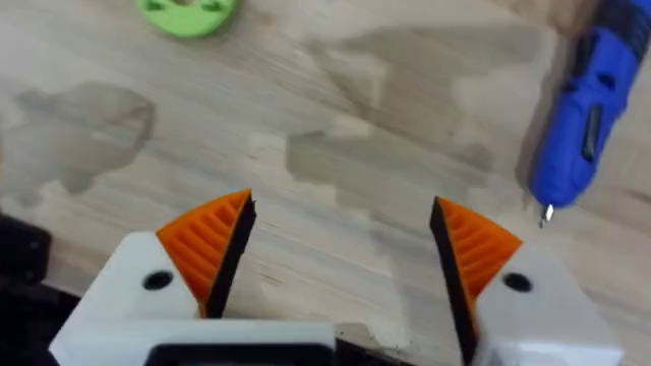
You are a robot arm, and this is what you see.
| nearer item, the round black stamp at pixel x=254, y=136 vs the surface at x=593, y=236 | Not in the image |
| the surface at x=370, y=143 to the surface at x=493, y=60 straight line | 13.3 cm |
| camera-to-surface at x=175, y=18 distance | 32.3 cm |
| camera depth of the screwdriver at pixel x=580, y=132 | 30.7 cm |
